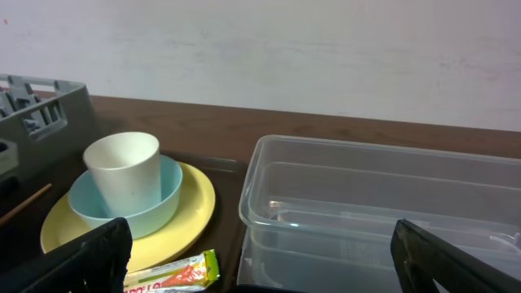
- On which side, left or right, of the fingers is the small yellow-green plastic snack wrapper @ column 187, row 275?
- Left
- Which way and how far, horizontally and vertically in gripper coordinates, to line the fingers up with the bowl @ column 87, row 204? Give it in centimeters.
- 18.7cm left, then 10.6cm down
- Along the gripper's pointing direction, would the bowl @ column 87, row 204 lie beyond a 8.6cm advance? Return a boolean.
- True
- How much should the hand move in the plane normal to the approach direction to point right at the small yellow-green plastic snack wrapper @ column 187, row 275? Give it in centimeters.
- 6.5cm left, then 13.7cm down
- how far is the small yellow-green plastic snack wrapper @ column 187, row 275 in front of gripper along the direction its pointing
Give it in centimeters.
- 9.7cm
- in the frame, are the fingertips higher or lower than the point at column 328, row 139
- Lower
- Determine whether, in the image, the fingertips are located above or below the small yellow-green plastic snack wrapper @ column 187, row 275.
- Above
